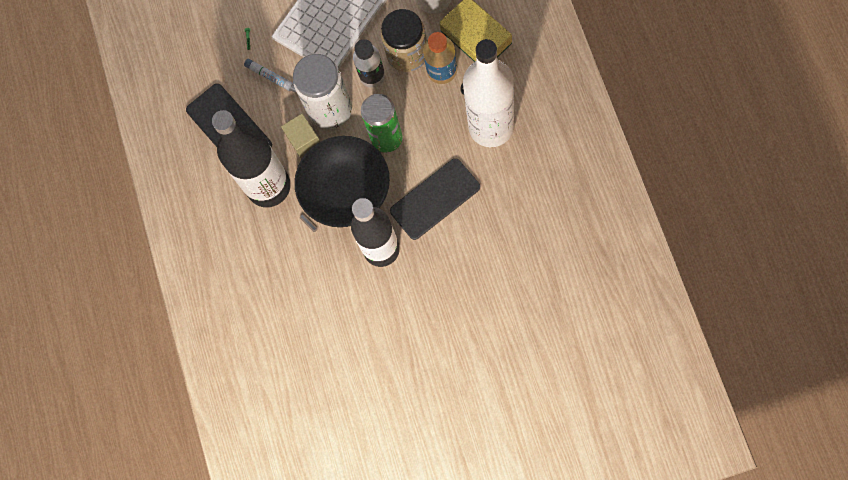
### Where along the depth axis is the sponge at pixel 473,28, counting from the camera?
6.2 feet

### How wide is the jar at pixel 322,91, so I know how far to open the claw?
0.2 feet

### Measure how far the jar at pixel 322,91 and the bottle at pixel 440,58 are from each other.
0.7 feet

